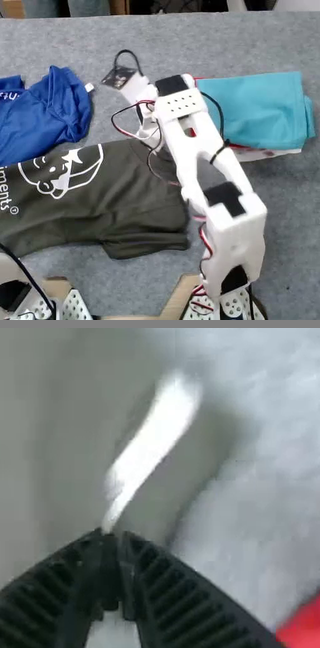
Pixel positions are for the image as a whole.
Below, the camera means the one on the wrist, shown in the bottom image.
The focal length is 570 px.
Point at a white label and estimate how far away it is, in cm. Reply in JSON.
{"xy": [154, 445], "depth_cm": 16.3}
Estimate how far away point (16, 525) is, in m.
0.167
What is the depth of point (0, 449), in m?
0.159
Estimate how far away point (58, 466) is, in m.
0.161
